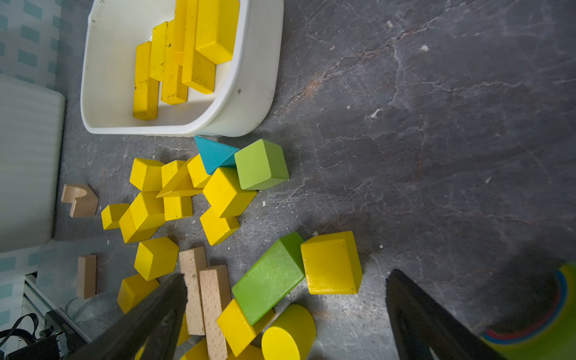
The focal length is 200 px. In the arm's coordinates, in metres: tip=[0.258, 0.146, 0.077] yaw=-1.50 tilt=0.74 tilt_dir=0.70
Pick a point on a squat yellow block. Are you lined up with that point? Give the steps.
Squat yellow block: pixel (330, 264)
Going straight down, the gripper lands at: (312, 266)
Gap right in the picture ≈ 0.012 m
Gap up in the picture ≈ 0.002 m
Picture right, in the arm's axes = (cos(yaw), sin(yaw)) = (cos(-1.50), sin(-1.50)) = (0.071, -0.997)
Picture up, in the arm's axes = (-sin(yaw), cos(yaw)) = (0.997, 0.071)
Move = gap right · picture right + gap up · picture up = 0.012 · (0.071, -0.997) + 0.002 · (0.997, 0.071) = (0.003, -0.012) m
New position = tip + move = (0.258, 0.146) + (0.003, -0.012) = (0.261, 0.134) m
Length of the move = √(0.003² + (-0.012)²) = 0.012 m
Lined up (within 0.02 m)? 0.012 < 0.02, so yes
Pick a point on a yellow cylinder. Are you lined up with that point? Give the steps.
Yellow cylinder: pixel (289, 333)
Going straight down, the gripper lands at: (312, 266)
Gap right in the picture ≈ -0.017 m
Gap up in the picture ≈ -0.043 m
Picture right, in the arm's axes = (cos(yaw), sin(yaw)) = (cos(-1.50), sin(-1.50)) = (0.071, -0.997)
Picture up, in the arm's axes = (-sin(yaw), cos(yaw)) = (0.997, 0.071)
Move = gap right · picture right + gap up · picture up = -0.017 · (0.071, -0.997) + (-0.043) · (0.997, 0.071) = (-0.044, 0.014) m
New position = tip + move = (0.258, 0.146) + (-0.044, 0.014) = (0.214, 0.160) m
Length of the move = √((-0.044)² + 0.014²) = 0.046 m
Lined up (within 0.02 m)? 0.046 ≥ 0.02, so no
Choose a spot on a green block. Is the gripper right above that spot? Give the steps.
Green block: pixel (268, 280)
Going straight down, the gripper lands at: (312, 266)
Gap right in the picture ≈ -0.034 m
Gap up in the picture ≈ -0.015 m
Picture right, in the arm's axes = (cos(yaw), sin(yaw)) = (cos(-1.50), sin(-1.50)) = (0.071, -0.997)
Picture up, in the arm's axes = (-sin(yaw), cos(yaw)) = (0.997, 0.071)
Move = gap right · picture right + gap up · picture up = -0.034 · (0.071, -0.997) + (-0.015) · (0.997, 0.071) = (-0.017, 0.033) m
New position = tip + move = (0.258, 0.146) + (-0.017, 0.033) = (0.241, 0.179) m
Length of the move = √((-0.017)² + 0.033²) = 0.037 m
Lined up (within 0.02 m)? 0.037 ≥ 0.02, so no
